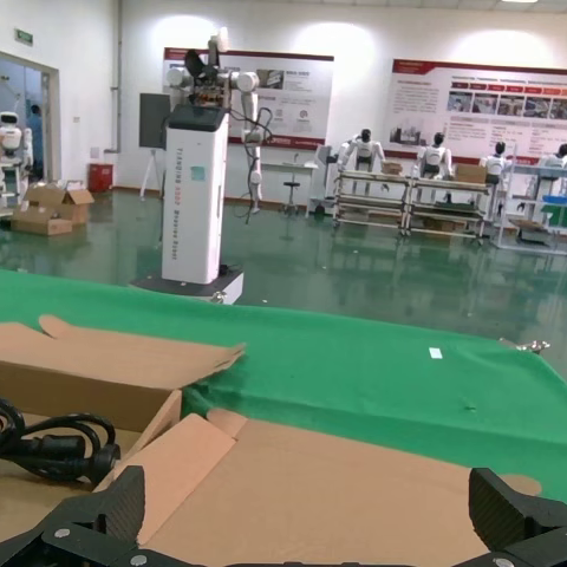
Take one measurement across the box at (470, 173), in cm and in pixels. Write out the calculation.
Real span ≈ 37.5 cm
Opposite edges: (454, 171), (486, 176)
Apparent span = √((486 - 454)² + (176 - 171)²) = 32 px
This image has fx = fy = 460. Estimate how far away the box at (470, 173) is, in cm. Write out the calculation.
Distance from the camera = focal length · real span / apparent span = 460 · 37.5 / 32 = 539.1 cm
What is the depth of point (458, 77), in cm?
597.9
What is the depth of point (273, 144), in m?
6.604
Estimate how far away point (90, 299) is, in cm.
81.3
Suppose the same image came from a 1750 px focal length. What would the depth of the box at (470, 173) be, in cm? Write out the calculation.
Distance from the camera = focal length · real span / apparent span = 1750 · 37.5 / 32 = 2050.8 cm
